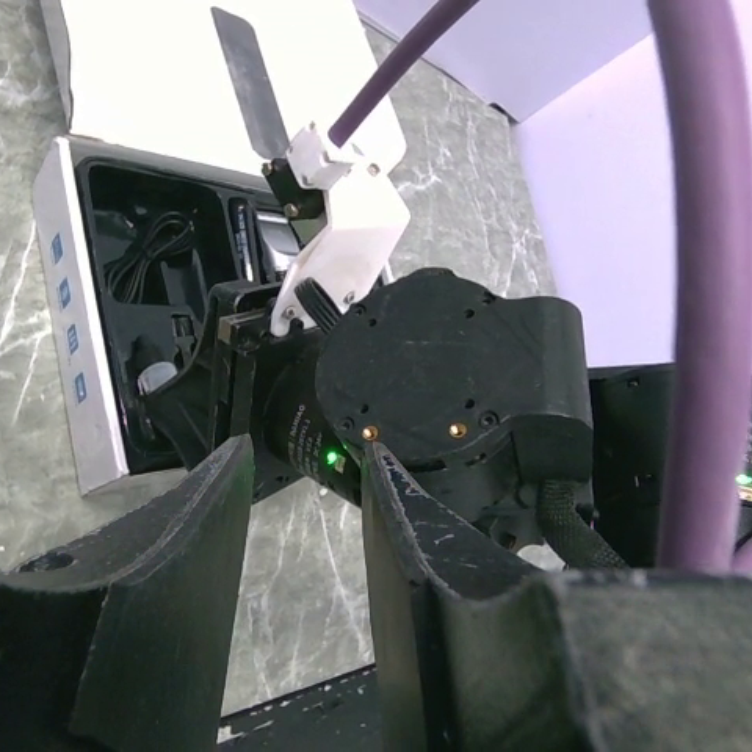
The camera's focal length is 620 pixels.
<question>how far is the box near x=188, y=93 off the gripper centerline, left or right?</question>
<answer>left by 0.103 meters</answer>
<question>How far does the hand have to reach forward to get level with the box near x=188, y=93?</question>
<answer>0.360 meters</answer>
